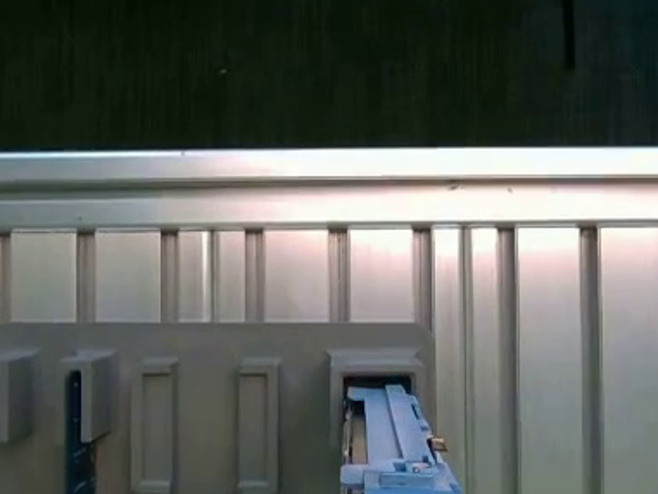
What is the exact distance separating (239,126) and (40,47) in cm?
35.4

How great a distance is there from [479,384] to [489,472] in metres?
0.042

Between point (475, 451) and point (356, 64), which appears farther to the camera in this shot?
point (356, 64)

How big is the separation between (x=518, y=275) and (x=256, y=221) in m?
0.127

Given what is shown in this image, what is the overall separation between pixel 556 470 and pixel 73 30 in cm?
108.6

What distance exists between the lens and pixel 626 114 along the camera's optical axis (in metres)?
1.131

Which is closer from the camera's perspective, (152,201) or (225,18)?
(152,201)

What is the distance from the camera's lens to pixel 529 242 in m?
0.322

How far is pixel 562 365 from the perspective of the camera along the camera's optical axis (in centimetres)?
31.9

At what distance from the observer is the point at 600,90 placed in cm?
113.4

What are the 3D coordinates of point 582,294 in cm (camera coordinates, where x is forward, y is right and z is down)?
(32.1, 12.1, 2.3)

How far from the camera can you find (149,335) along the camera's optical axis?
1.030 ft

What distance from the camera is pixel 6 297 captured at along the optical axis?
326 mm

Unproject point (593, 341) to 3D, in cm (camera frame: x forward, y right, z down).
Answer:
(32.0, 12.6, 4.5)

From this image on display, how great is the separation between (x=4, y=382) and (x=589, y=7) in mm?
1130

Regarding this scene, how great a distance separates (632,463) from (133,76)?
3.343 ft

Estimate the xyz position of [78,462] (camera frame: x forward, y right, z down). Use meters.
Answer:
(0.298, -0.109, 0.094)

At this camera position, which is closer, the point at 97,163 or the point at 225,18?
the point at 97,163

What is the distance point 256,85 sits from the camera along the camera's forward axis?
113.3cm

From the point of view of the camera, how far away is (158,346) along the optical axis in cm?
31.3

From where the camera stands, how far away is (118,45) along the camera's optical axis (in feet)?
3.744
